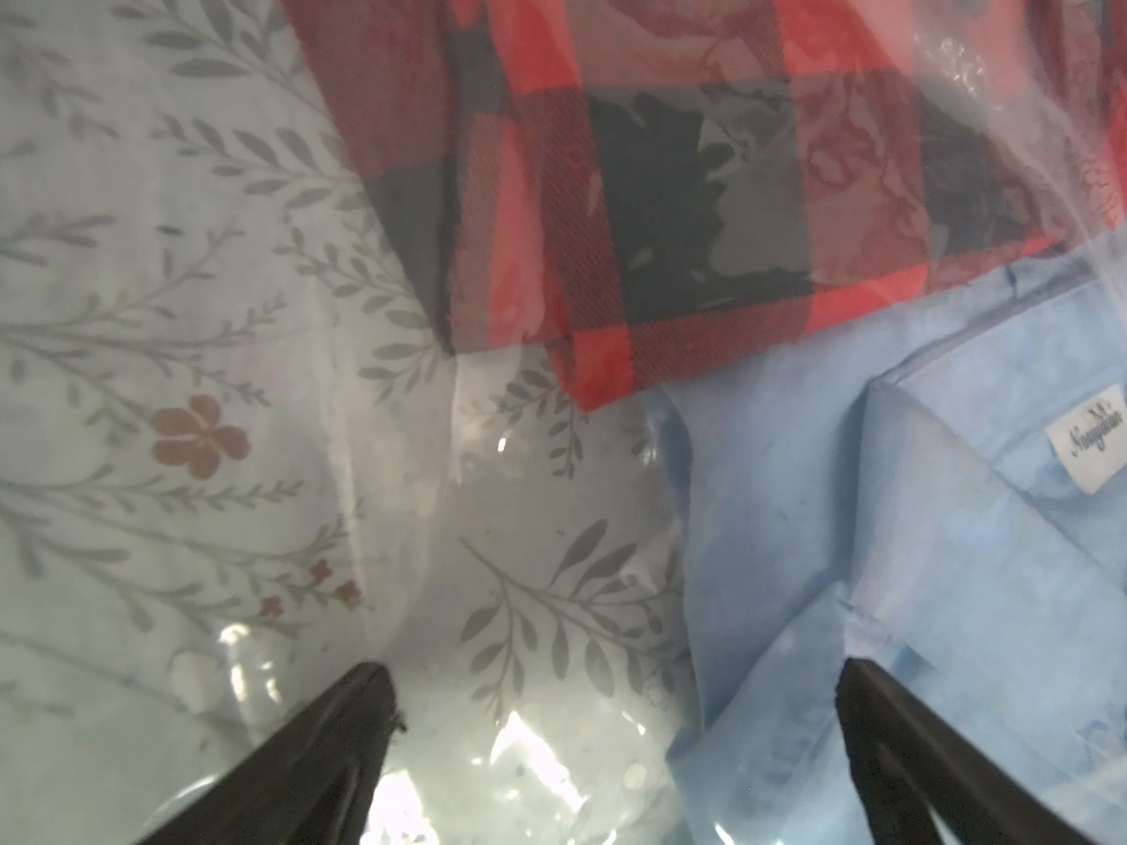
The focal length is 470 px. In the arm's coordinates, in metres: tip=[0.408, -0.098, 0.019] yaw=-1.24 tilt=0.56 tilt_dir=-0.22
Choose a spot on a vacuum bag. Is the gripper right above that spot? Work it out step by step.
Vacuum bag: at (569, 754)
Going straight down, the gripper lands at: (610, 654)
Gap right in the image ≈ -0.009 m
Gap up in the image ≈ -0.020 m
Image right, in the arm's axes = (cos(yaw), sin(yaw)) = (cos(-1.24), sin(-1.24)) = (0.325, -0.946)
Image up, in the arm's axes = (-sin(yaw), cos(yaw)) = (0.946, 0.325)
Move = gap right × image right + gap up × image up = -0.009 × (0.325, -0.946) + (-0.020) × (0.946, 0.325) = (-0.022, 0.002) m
New position = tip + move = (0.408, -0.098) + (-0.022, 0.002) = (0.386, -0.096) m
Length of the move = √((-0.022)² + 0.002²) = 0.022 m
Lined up (within 0.02 m)? 0.022 ≥ 0.02, so no
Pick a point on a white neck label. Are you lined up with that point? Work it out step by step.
White neck label: at (1096, 444)
Going straight down, the gripper lands at: (610, 654)
Gap right in the image ≈ 0.136 m
Gap up in the image ≈ 0.042 m
Image right, in the arm's axes = (cos(yaw), sin(yaw)) = (cos(-1.24), sin(-1.24)) = (0.325, -0.946)
Image up, in the arm's axes = (-sin(yaw), cos(yaw)) = (0.946, 0.325)
Move = gap right × image right + gap up × image up = 0.136 × (0.325, -0.946) + 0.042 × (0.946, 0.325) = (0.084, -0.115) m
New position = tip + move = (0.408, -0.098) + (0.084, -0.115) = (0.492, -0.213) m
Length of the move = √(0.084² + (-0.115)²) = 0.142 m
Lined up (within 0.02 m)? 0.142 ≥ 0.02, so no
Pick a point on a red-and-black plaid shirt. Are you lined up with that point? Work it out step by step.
Red-and-black plaid shirt: at (715, 218)
Going straight down, the gripper lands at: (610, 654)
Gap right in the image ≈ 0.022 m
Gap up in the image ≈ 0.091 m
Image right, in the arm's axes = (cos(yaw), sin(yaw)) = (cos(-1.24), sin(-1.24)) = (0.325, -0.946)
Image up, in the arm's axes = (-sin(yaw), cos(yaw)) = (0.946, 0.325)
Move = gap right × image right + gap up × image up = 0.022 × (0.325, -0.946) + 0.091 × (0.946, 0.325) = (0.093, 0.009) m
New position = tip + move = (0.408, -0.098) + (0.093, 0.009) = (0.501, -0.089) m
Length of the move = √(0.093² + 0.009²) = 0.093 m
Lined up (within 0.02 m)? 0.093 ≥ 0.02, so no
